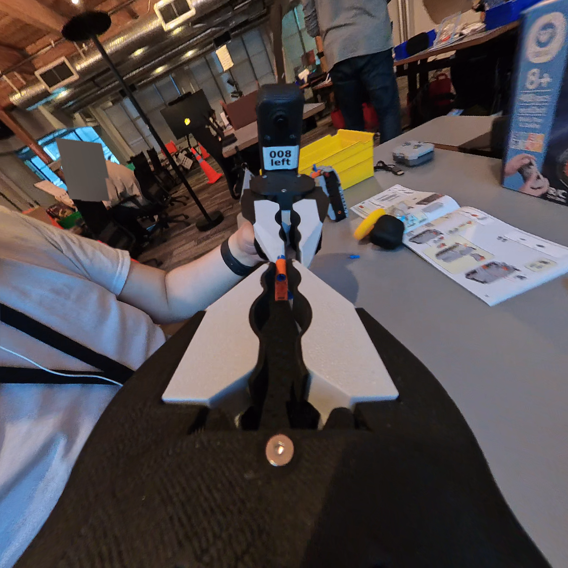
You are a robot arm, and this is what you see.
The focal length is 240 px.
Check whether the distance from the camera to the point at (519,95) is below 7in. No.
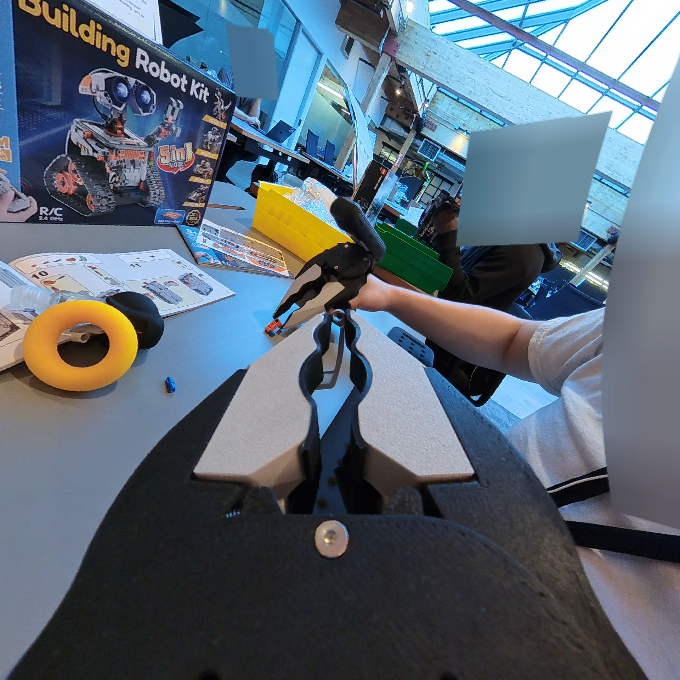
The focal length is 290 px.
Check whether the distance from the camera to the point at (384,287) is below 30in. Yes.
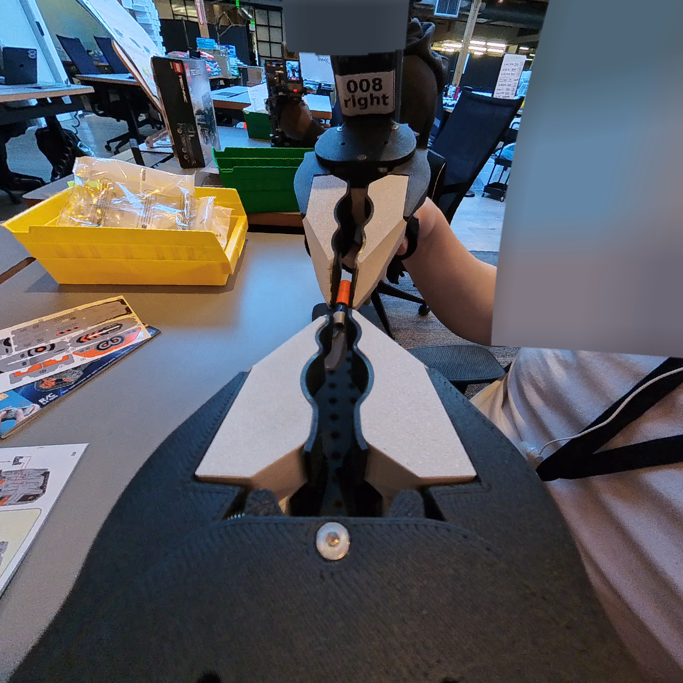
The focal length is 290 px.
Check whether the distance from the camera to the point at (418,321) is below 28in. No.
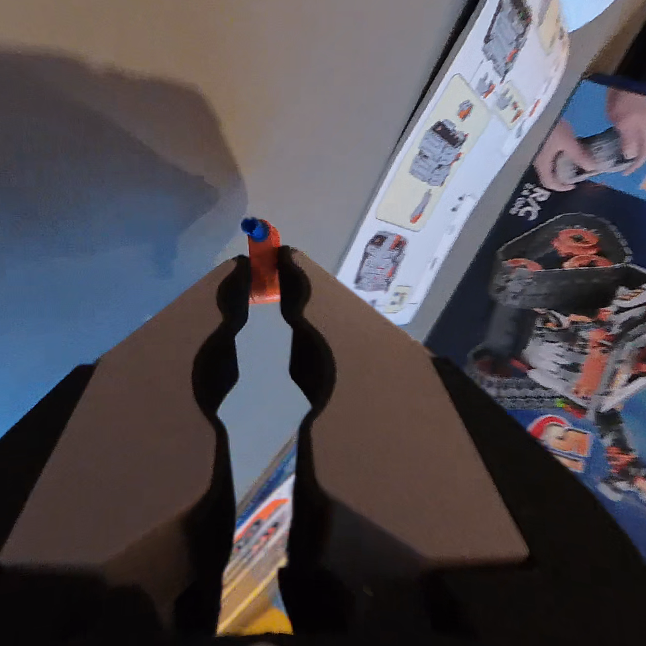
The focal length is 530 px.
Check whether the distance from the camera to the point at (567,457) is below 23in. Yes.
